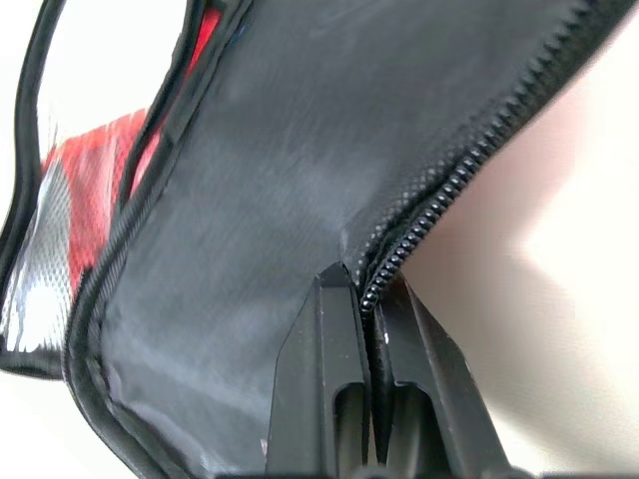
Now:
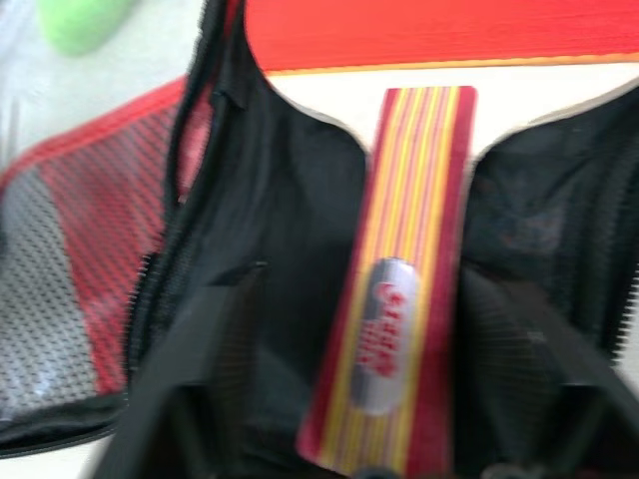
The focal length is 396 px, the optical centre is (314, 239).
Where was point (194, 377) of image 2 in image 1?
on the gripper
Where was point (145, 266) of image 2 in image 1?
[103, 268]
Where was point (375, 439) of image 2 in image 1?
out of view
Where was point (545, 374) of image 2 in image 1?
on the gripper
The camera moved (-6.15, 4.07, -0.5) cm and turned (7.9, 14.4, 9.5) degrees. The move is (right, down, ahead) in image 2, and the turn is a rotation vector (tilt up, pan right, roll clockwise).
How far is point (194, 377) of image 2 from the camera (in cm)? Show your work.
Same point in image 1: it moves with the camera, so can't triangulate
Estimated depth ≈ 6.1 cm
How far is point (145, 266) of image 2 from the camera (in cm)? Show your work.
Same point in image 1: (103, 268)
Lens distortion: small
Corrected for the turn = (103, 268) rotated by (-7.9, -14.4, -9.5) degrees = (-42, 388)
Shift in x = -42 − 145 = -187 px
Pixels from centre = -42 − 314 = -356 px
Depth = (focal length × move right − pixels from centre × move ahead) / shift = (396 × (-6.15) − (-356) × (-0.5)) / (-187) = (-2435.4 − 178) / (-187) = -2613.4 / (-187) = 14.0 cm
